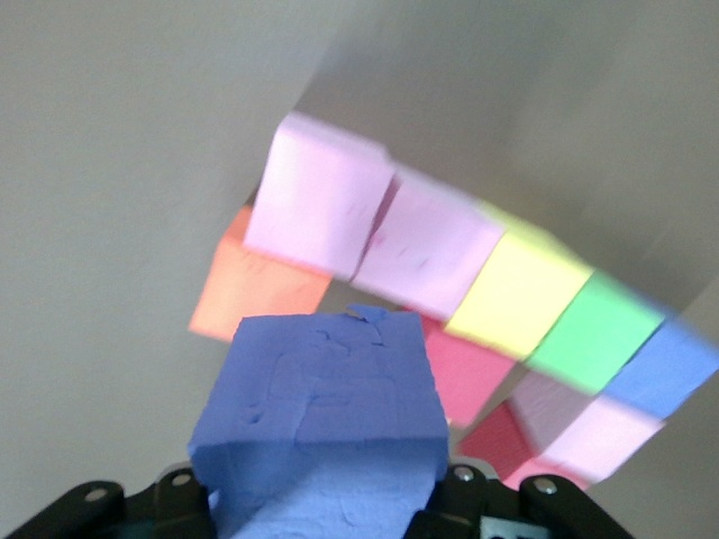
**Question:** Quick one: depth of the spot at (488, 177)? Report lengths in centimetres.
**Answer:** Around 27.6 cm.

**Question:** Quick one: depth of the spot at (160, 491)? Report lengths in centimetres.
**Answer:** Around 10.9 cm.

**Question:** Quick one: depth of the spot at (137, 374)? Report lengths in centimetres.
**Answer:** Around 33.1 cm.

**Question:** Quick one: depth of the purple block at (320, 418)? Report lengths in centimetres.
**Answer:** Around 10.4 cm.

